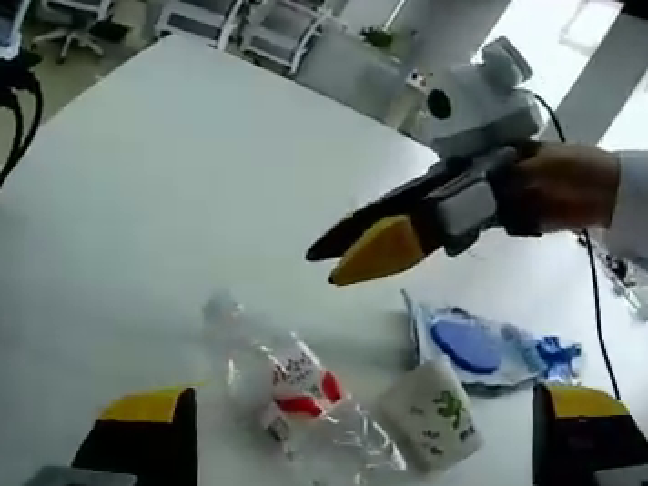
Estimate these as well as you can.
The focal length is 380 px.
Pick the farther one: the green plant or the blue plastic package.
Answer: the green plant
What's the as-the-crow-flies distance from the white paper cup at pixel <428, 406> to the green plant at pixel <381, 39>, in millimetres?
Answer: 3873 millimetres
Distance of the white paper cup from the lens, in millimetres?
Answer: 263 millimetres
